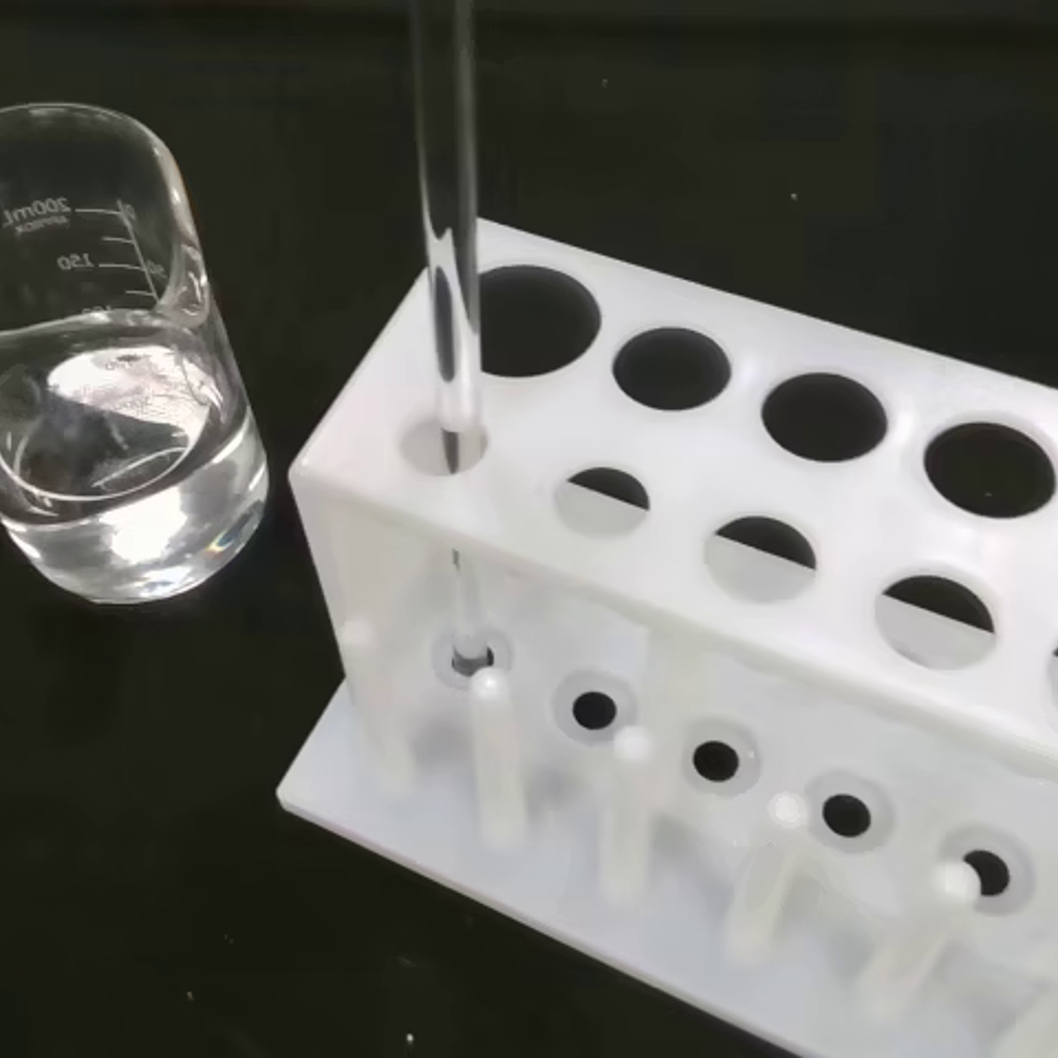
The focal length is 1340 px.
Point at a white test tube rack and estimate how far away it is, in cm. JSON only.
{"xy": [840, 814], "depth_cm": 28.4}
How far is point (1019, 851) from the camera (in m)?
0.275
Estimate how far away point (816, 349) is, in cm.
24.4
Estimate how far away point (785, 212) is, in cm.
38.5
